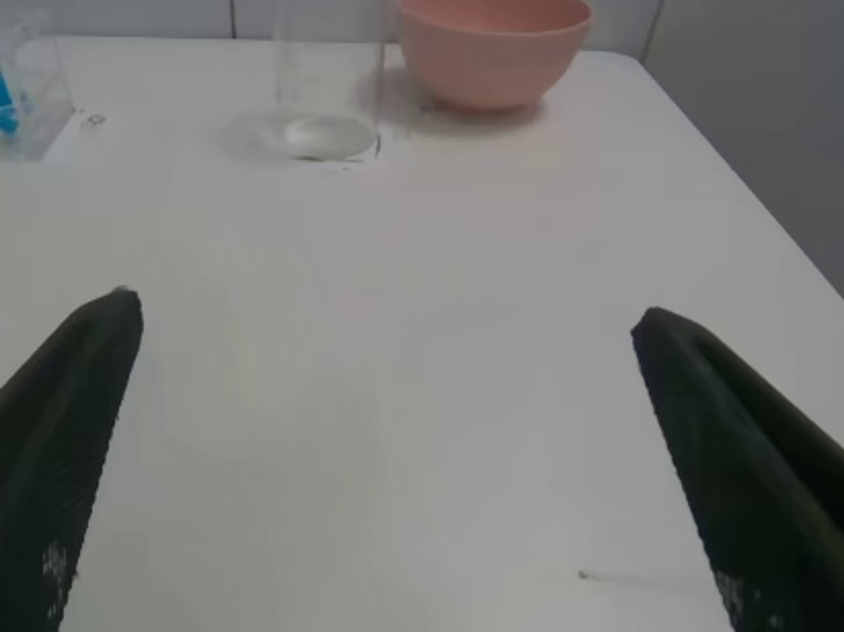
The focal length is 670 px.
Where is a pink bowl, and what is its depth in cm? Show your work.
Position in the image: (489, 35)
Opposite edges: (401, 44), (582, 44)
Apparent size = 582 - 401 = 181 px
Real size ≈ 12.9 cm
Depth = focal length × real size / apparent size = 670 × 12.9 / 181 = 47.8 cm
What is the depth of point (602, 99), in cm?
55.5
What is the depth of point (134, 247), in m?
0.38
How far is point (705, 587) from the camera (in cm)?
23.4
